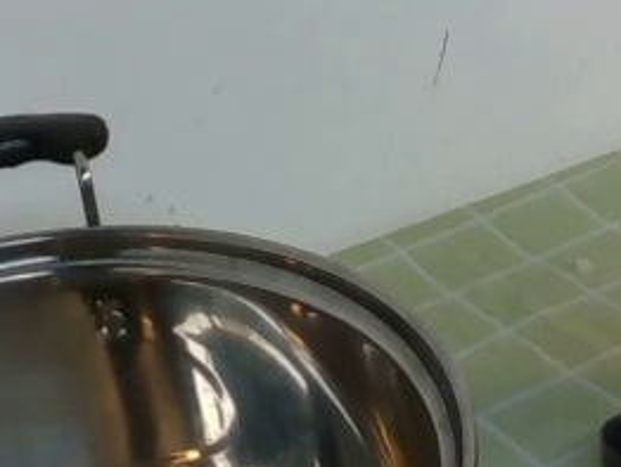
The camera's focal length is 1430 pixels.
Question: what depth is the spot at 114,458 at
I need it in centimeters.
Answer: 48.2 cm

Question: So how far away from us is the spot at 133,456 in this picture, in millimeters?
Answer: 482 mm

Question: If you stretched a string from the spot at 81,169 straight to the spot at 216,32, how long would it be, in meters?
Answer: 0.170 m

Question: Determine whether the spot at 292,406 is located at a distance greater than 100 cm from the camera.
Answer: No

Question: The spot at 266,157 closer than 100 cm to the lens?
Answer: Yes

